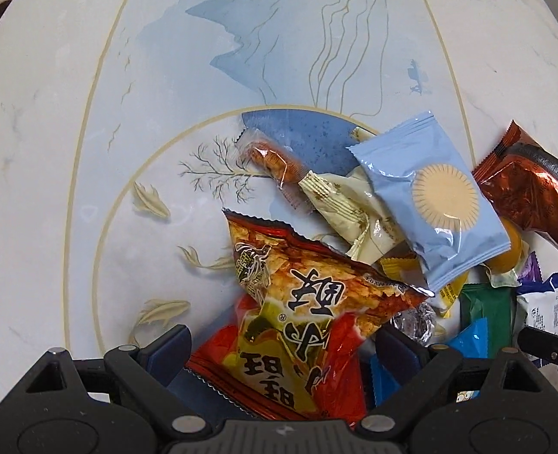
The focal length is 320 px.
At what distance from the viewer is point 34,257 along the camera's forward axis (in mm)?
173

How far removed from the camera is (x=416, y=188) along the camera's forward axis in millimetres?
142

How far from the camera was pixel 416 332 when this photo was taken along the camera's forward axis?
0.521 ft

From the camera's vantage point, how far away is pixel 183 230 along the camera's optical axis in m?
0.187

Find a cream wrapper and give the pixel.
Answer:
[343,205]

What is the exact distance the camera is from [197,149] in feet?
0.647

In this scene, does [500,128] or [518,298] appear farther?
[500,128]

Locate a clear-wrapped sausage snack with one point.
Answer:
(269, 161)

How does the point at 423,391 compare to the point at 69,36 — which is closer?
the point at 423,391

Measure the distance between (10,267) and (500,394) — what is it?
0.270 m

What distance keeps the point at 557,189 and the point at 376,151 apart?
5.87 inches

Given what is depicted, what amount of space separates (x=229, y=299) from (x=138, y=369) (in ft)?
0.343

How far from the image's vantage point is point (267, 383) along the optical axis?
124 millimetres

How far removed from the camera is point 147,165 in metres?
0.192

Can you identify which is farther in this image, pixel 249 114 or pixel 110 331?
pixel 249 114

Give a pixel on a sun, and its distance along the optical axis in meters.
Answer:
(434, 197), 0.139 meters

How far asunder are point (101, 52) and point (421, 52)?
0.877 ft

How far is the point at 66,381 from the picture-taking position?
0.067m

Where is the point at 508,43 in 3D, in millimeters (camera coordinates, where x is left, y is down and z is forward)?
(-262, -220, 258)

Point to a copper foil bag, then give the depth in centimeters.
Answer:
[533, 189], 17.8 centimeters

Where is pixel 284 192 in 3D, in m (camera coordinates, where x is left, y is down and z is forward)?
(-0.003, -0.021, 0.196)
